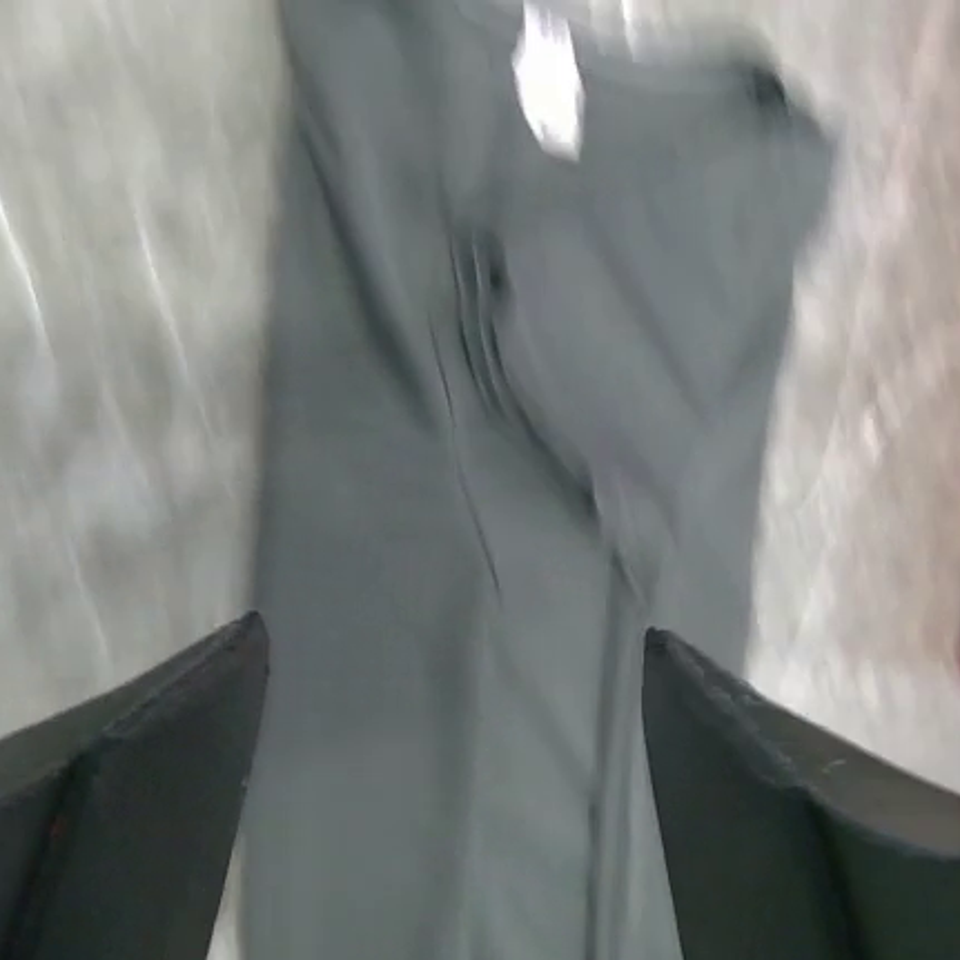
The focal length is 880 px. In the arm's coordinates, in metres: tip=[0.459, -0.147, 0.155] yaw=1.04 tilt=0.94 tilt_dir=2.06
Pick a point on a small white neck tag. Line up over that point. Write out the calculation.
Small white neck tag: pixel (546, 72)
Spot straight below the gripper: (202, 552)
Offset right in the picture: about 0.120 m
Offset up in the picture: about 0.162 m
Picture right, in the arm's axes = (cos(yaw), sin(yaw)) = (cos(1.04), sin(1.04)) = (0.506, 0.862)
Picture up, in the arm's axes = (-sin(yaw), cos(yaw)) = (-0.862, 0.506)
Move = offset right * picture right + offset up * picture up = 0.120 * (0.506, 0.862) + 0.162 * (-0.862, 0.506) = (-0.079, 0.185) m
Target = tip + move = (0.459, -0.147) + (-0.079, 0.185) = (0.380, 0.038) m
Distance to move = sqrt((-0.079)^2 + 0.185^2) = 0.201 m
Lined up before moving (within 0.02 m)? 0.201 >= 0.02, so no
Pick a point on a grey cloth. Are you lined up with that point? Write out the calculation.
Grey cloth: pixel (526, 344)
Spot straight below the gripper: (202, 552)
Offset right in the picture: about 0.117 m
Offset up in the picture: about 0.069 m
Picture right, in the arm's axes = (cos(yaw), sin(yaw)) = (cos(1.04), sin(1.04)) = (0.506, 0.862)
Picture up, in the arm's axes = (-sin(yaw), cos(yaw)) = (-0.862, 0.506)
Move = offset right * picture right + offset up * picture up = 0.117 * (0.506, 0.862) + 0.069 * (-0.862, 0.506) = (0.000, 0.136) m
Target = tip + move = (0.459, -0.147) + (0.000, 0.136) = (0.459, -0.011) m
Distance to move = sqrt(0.000^2 + 0.136^2) = 0.136 m
Lined up (within 0.02 m)? 0.136 >= 0.02, so no
